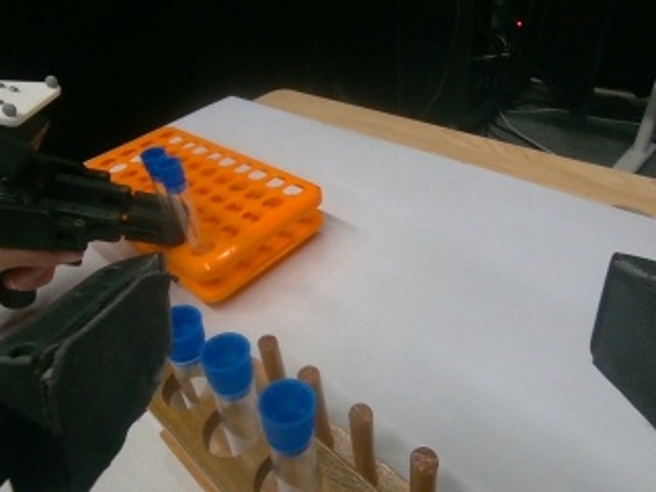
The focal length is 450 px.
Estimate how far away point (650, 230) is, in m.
0.35
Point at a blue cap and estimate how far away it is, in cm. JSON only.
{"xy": [285, 402], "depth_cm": 12.9}
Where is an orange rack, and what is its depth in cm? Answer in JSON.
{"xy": [255, 201], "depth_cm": 35.4}
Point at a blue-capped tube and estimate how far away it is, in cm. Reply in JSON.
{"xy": [226, 353], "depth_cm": 14.4}
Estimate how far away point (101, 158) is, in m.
0.45
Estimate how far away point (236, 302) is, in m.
0.34
